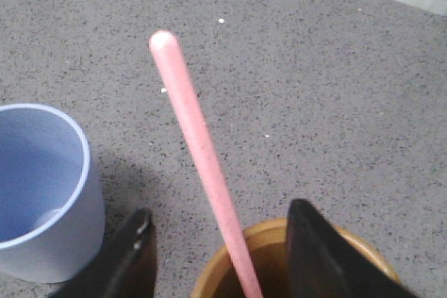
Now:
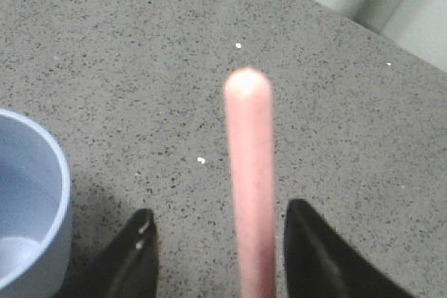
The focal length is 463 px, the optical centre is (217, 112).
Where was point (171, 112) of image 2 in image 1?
hidden
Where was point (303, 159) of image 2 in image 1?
[290, 107]
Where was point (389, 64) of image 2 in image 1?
[359, 10]
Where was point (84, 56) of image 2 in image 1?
[90, 55]
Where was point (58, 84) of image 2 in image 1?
[74, 83]
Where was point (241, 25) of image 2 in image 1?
[221, 2]
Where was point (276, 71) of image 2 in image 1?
[258, 36]
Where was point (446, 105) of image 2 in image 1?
[416, 35]
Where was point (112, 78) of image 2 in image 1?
[117, 70]
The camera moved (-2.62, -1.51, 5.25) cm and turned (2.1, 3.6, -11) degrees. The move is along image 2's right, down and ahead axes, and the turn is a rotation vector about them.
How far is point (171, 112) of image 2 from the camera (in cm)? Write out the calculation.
Match in image 1: hidden, so can't triangulate
Depth by eye: about 33.3 cm
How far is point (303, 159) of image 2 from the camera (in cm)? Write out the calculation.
Match in image 1: (290, 107)
Lens distortion: small
With the camera's turn undone = (290, 107) rotated by (-2.1, -3.6, 11) degrees = (259, 135)
Shift in x = 259 - 303 = -44 px
Pixels from centre = 259 - 217 = 42 px
Depth = (focal length * move right - pixels from centre * move ahead) / shift = (463 * (-2.62) - 42 * 5.25) / (-44) = (-1213.06 - 220.5) / (-44) = -1433.56 / (-44) = 32.6 cm
